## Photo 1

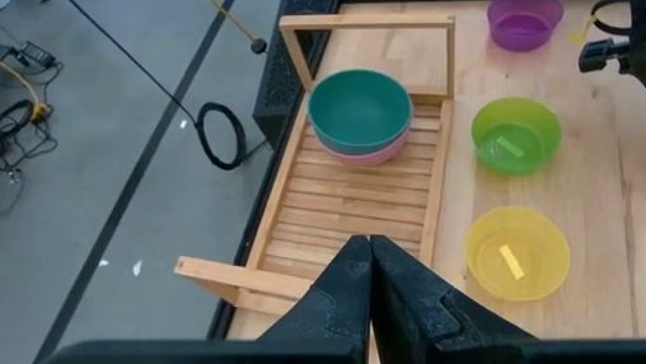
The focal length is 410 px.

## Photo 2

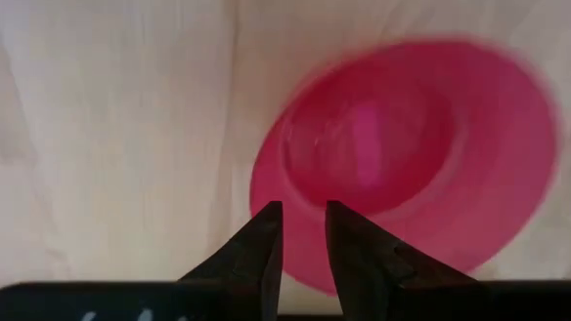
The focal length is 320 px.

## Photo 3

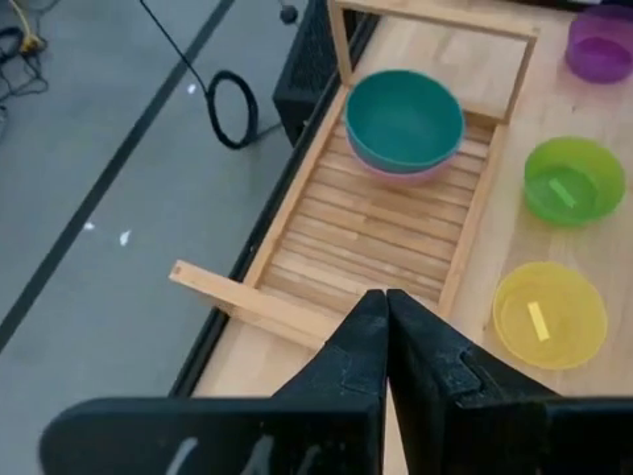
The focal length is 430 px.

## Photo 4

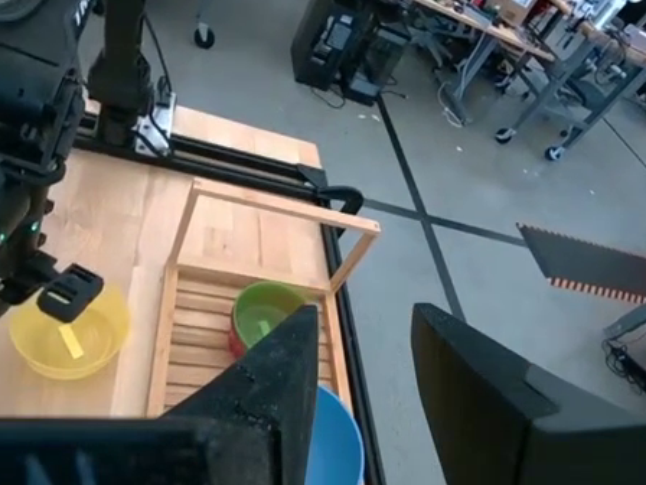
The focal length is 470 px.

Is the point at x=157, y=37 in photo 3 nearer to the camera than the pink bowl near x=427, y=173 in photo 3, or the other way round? The pink bowl near x=427, y=173 in photo 3, by the look of it.
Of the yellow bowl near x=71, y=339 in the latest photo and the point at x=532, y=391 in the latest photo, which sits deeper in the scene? The yellow bowl near x=71, y=339 in the latest photo is deeper.
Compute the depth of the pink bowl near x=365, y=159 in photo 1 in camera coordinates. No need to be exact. Estimated at 2 feet.
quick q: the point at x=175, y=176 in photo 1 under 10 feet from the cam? yes
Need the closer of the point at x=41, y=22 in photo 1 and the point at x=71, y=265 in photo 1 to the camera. The point at x=71, y=265 in photo 1 is in front.
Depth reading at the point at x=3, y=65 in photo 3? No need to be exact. It's 7 feet away.
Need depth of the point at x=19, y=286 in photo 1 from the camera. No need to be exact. Its depth is about 6 feet.
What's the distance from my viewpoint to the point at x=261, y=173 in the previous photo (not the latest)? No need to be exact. The depth is 5 feet.
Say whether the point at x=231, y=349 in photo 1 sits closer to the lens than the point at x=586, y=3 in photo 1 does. yes
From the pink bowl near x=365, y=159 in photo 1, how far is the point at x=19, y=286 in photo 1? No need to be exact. 6 feet or so.
